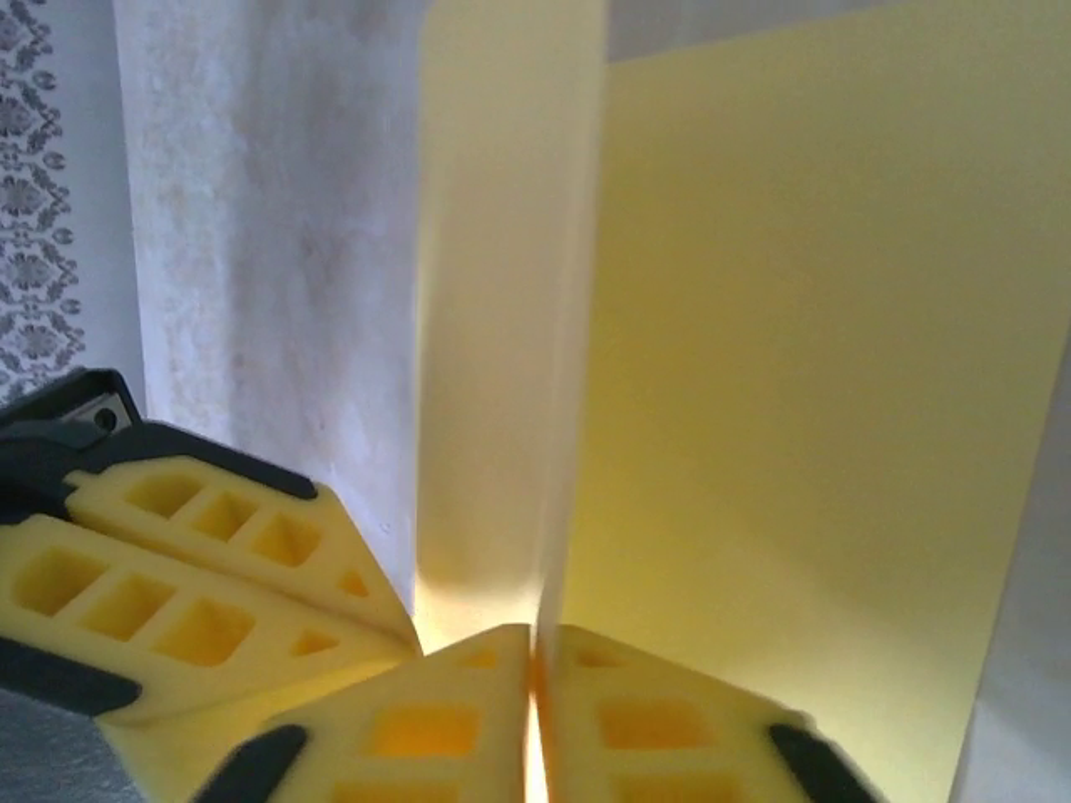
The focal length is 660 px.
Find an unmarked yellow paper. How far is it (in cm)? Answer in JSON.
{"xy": [834, 271], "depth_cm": 9.7}
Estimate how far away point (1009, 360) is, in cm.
8.1
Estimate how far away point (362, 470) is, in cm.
23.5
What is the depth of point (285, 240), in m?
0.266
